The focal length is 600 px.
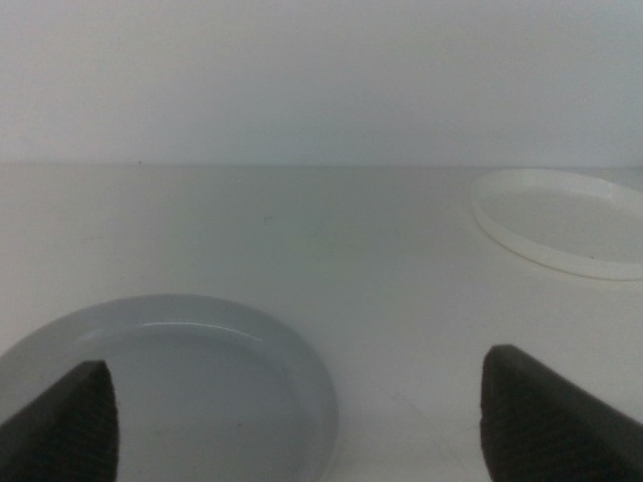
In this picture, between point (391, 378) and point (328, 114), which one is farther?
point (328, 114)

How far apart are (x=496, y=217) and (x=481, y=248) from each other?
2.69 inches

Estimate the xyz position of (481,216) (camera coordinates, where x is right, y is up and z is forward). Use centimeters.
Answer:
(14.4, 2.2, 55.5)

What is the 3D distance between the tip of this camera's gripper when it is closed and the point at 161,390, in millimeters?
236

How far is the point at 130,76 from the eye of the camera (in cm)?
57.2

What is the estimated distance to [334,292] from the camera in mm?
439

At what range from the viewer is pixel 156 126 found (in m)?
0.600

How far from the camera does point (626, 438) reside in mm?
83

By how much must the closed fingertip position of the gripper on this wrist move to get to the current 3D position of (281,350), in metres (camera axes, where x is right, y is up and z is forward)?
(-0.022, -0.037, 0.248)

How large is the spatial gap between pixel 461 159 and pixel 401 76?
0.118m

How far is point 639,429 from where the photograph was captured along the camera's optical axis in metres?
0.086

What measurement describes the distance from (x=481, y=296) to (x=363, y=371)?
133 millimetres

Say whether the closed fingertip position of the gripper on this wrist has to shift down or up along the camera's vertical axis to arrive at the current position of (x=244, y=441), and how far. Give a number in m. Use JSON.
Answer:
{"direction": "down", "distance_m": 0.072}

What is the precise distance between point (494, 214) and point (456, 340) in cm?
21.5

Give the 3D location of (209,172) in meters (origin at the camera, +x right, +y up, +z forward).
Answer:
(-0.116, 0.072, 0.624)

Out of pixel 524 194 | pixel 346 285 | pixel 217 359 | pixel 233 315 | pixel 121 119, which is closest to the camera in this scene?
pixel 217 359

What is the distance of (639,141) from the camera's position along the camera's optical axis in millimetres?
682

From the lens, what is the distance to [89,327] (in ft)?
1.192

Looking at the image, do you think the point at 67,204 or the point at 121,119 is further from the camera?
the point at 121,119

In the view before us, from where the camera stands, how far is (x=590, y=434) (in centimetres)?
8.4

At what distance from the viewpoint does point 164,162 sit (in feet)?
2.034

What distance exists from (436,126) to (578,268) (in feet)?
0.728

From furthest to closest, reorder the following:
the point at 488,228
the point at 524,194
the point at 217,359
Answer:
1. the point at 524,194
2. the point at 488,228
3. the point at 217,359

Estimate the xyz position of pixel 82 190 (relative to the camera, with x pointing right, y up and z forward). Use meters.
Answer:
(-0.224, 0.047, 0.560)

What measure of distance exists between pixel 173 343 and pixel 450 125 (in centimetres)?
40.0

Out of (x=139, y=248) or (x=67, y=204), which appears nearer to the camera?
(x=139, y=248)

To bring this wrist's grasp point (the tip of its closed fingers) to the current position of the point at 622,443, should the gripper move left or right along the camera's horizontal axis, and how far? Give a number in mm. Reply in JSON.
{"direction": "right", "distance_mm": 41}
